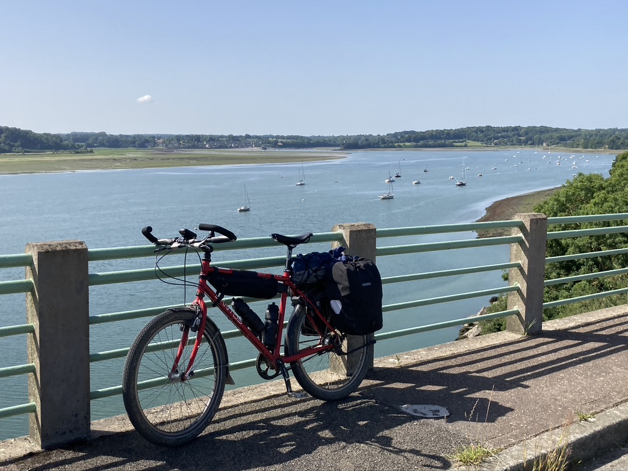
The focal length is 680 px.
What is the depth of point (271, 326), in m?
4.79
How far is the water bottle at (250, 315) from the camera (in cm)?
468.8
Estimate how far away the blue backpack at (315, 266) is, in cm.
493.4
